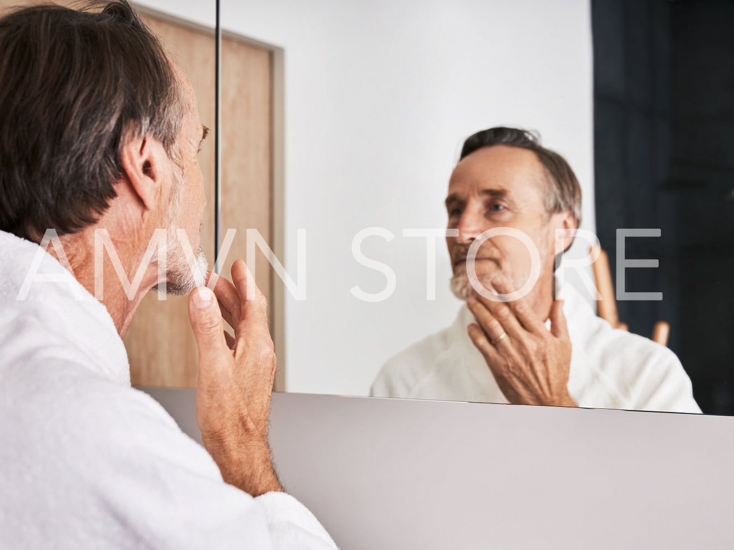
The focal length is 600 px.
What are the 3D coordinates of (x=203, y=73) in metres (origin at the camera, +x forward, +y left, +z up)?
(1.05, 0.29, 0.36)

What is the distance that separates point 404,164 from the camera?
88 centimetres

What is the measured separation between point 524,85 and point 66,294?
616mm

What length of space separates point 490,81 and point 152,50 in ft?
1.48

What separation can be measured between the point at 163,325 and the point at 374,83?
0.58m

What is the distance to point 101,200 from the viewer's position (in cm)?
70

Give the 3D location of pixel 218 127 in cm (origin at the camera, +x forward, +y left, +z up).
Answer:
(104, 26, 26)

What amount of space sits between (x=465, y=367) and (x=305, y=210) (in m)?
0.36

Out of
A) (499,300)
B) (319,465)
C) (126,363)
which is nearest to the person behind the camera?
(126,363)

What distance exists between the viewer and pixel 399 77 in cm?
88

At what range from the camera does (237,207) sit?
1.03m

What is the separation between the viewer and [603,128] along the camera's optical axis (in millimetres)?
774

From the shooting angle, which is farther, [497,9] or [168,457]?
[497,9]

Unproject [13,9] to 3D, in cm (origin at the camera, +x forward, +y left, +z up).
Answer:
(99, 60, 45)

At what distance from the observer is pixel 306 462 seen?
3.40ft

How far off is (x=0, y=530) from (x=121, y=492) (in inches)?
4.3

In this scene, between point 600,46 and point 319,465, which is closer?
point 600,46

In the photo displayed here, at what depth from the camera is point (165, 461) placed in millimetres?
471

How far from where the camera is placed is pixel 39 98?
2.14ft

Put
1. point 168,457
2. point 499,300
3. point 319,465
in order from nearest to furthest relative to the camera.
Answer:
point 168,457, point 499,300, point 319,465

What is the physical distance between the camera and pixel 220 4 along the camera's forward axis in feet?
3.42

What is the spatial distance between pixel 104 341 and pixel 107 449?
207mm

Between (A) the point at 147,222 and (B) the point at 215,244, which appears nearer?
(A) the point at 147,222
